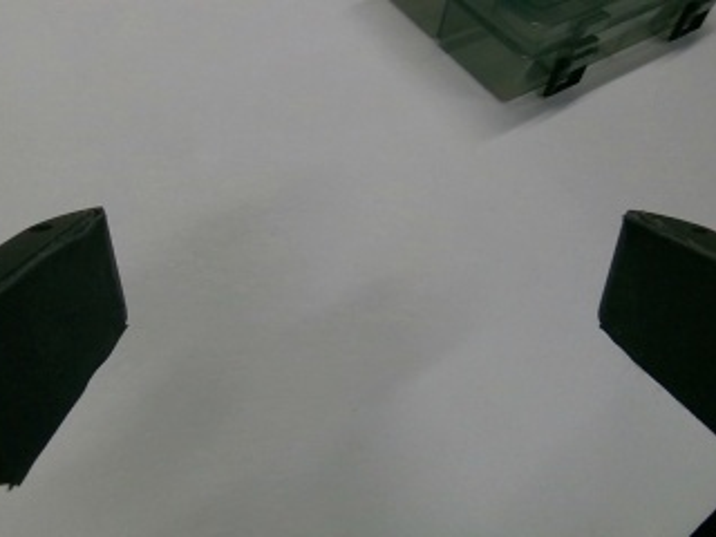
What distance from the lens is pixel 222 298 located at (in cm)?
20.2

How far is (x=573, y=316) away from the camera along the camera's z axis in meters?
0.220

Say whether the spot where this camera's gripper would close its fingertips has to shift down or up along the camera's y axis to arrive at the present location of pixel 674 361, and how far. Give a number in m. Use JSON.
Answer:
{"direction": "down", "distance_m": 0.020}

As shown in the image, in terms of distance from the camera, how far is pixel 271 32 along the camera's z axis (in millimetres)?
297

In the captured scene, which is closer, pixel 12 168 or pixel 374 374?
pixel 374 374

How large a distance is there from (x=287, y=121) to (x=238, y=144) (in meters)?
0.031

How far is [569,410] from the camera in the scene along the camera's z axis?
0.198 m

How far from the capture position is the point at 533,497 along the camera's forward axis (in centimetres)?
17.9

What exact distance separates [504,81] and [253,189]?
0.156 m

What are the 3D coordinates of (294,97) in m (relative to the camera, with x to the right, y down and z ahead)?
(-0.036, -0.096, 0.270)

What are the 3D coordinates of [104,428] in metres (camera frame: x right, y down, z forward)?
(-0.092, 0.058, 0.170)

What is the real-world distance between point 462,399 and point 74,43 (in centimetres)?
28.4

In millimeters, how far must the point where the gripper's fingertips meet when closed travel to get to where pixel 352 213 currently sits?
128

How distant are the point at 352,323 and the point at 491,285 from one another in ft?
0.220

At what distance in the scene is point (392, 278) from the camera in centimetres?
21.8

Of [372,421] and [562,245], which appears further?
[562,245]

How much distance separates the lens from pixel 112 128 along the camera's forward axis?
24.2cm

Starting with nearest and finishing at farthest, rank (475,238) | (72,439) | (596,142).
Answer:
(72,439) < (475,238) < (596,142)

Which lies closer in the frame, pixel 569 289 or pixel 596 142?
pixel 569 289

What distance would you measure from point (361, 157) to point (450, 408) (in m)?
0.133

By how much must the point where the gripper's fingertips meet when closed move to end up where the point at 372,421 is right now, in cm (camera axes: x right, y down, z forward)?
(0.6, 6.3, 7.7)

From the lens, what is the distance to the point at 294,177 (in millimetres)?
241

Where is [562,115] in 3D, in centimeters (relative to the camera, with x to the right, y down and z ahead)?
(11.9, -8.9, 28.8)

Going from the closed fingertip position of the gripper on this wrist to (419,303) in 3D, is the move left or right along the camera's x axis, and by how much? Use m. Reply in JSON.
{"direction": "right", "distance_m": 0.027}

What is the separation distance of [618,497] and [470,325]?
82 mm

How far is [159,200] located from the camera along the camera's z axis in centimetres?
22.3

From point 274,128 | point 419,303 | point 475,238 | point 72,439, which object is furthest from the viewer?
point 274,128
